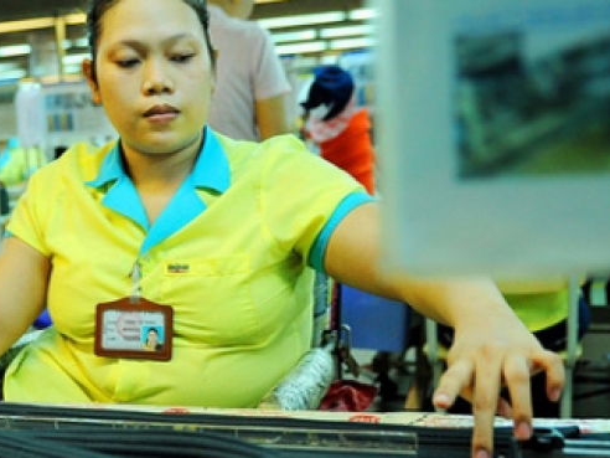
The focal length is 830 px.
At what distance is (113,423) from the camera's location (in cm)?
75

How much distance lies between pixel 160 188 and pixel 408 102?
93cm

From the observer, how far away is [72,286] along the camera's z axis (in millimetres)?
1164

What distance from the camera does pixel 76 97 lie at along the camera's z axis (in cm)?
392

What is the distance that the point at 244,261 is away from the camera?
3.85ft

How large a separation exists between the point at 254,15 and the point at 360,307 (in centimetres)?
82

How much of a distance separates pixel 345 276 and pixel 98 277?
35 centimetres

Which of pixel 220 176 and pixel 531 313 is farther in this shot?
pixel 531 313

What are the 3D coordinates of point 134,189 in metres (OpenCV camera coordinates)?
(-0.26, -0.06, 1.22)

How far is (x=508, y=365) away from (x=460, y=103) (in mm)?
448

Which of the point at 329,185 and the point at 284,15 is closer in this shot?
the point at 329,185

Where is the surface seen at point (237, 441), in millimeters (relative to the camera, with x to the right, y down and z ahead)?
(-50, 155, 604)

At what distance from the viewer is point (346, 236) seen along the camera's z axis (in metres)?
1.18

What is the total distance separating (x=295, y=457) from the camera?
2.07ft

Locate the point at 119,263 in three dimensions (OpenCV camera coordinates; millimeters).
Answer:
(-262, 49, 1150)

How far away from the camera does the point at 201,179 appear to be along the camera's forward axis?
3.96 ft

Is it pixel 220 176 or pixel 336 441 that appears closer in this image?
pixel 336 441

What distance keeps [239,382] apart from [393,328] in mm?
897

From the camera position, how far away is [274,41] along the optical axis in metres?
2.10

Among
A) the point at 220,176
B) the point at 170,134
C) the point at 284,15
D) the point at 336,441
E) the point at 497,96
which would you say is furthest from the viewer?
the point at 284,15

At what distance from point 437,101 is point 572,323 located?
209cm

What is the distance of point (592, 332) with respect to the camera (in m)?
3.42

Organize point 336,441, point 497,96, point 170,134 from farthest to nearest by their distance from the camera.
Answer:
point 170,134, point 336,441, point 497,96
